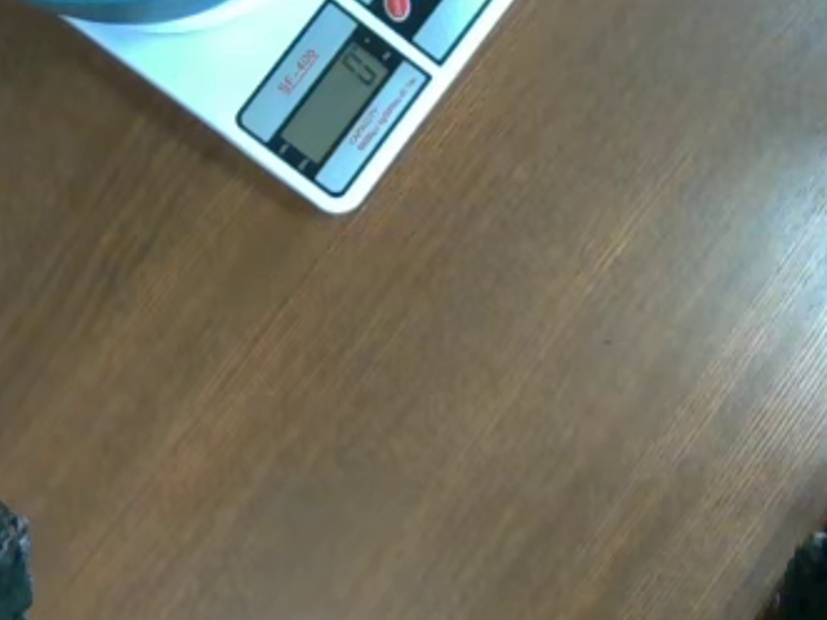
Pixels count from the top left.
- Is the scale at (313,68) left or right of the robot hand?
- Left
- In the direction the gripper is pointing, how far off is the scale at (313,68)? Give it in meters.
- 0.279 meters
